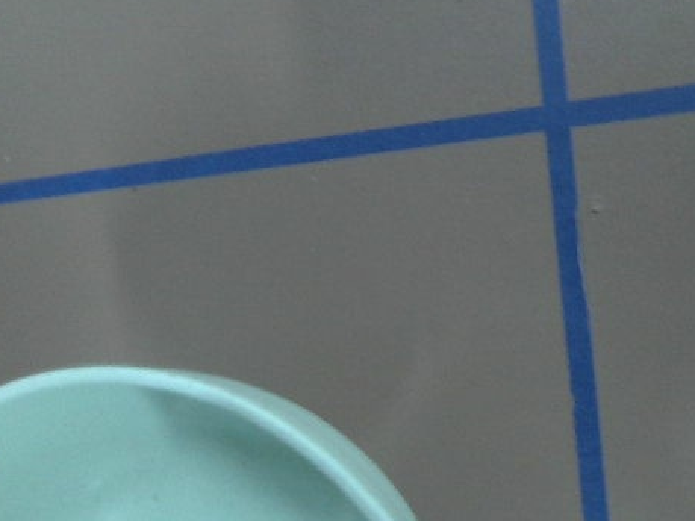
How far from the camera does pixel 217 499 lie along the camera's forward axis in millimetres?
190

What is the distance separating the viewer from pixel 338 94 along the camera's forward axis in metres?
0.291

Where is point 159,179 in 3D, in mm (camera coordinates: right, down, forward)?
(-83, -36, 317)

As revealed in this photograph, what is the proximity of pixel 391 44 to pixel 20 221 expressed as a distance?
19.3 cm

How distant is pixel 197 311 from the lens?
31.4cm

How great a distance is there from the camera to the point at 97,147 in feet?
1.067

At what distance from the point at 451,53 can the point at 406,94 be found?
2.4 cm

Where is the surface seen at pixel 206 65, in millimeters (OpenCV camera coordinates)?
(-60, -84, 308)

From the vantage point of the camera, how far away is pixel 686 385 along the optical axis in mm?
258

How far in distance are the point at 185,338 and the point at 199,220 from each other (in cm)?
5.3

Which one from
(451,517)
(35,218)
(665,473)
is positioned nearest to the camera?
(665,473)

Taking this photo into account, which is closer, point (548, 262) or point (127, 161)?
point (548, 262)

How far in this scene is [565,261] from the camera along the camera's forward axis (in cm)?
26.8

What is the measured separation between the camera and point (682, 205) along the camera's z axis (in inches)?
10.18

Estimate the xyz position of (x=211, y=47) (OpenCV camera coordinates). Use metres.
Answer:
(-0.058, -0.091, 0.307)

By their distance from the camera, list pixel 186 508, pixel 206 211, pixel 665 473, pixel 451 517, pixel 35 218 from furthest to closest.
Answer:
pixel 35 218 > pixel 206 211 > pixel 451 517 > pixel 665 473 > pixel 186 508

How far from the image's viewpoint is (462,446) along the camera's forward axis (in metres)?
0.282

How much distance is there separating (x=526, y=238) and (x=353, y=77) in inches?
3.79

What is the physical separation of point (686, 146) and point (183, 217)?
0.686ft

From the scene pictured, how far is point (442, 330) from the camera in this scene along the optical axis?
0.282 meters

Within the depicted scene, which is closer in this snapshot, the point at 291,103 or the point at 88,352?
the point at 291,103

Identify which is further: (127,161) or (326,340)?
(127,161)

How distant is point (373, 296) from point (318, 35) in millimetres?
110
